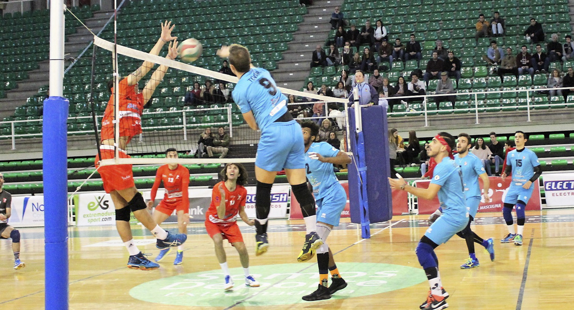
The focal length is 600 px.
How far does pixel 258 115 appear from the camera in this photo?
5.23 meters

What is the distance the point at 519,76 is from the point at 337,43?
21.1 ft

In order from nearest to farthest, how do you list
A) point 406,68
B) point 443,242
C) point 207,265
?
1. point 443,242
2. point 207,265
3. point 406,68

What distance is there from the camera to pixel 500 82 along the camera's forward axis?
64.0 feet

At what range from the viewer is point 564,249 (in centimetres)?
916

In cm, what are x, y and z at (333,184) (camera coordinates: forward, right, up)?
(718, 56, -36)

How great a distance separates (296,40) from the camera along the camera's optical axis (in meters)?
24.6

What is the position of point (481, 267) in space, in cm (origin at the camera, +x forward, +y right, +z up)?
(815, 265, -154)

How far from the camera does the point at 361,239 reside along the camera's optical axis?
38.5 feet

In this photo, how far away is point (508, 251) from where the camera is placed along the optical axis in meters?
9.41

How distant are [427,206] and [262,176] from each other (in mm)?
11573

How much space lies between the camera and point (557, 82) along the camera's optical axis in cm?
1858

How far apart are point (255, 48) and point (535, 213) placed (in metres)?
13.1

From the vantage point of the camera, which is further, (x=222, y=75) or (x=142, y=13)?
(x=142, y=13)

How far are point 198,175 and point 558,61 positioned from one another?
12.3m

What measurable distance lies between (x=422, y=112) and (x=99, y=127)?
36.3ft

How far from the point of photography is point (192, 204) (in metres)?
16.9

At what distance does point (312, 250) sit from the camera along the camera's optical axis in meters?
5.39

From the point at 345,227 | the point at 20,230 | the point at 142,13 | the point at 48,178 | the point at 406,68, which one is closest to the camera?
the point at 48,178

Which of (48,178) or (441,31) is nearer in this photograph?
(48,178)

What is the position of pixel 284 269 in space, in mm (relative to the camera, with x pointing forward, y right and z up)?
(8688, -41, -1675)

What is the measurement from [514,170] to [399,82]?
8910 mm

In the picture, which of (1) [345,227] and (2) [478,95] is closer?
(1) [345,227]
